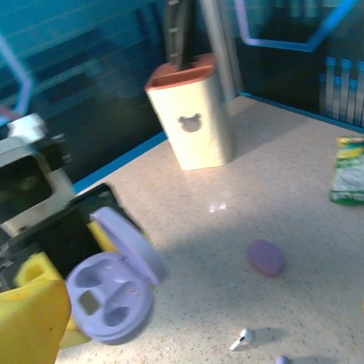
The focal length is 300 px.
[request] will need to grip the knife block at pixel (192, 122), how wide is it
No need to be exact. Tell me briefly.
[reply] 13 cm
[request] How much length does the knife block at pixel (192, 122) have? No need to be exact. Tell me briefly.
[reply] 20 cm, roughly.
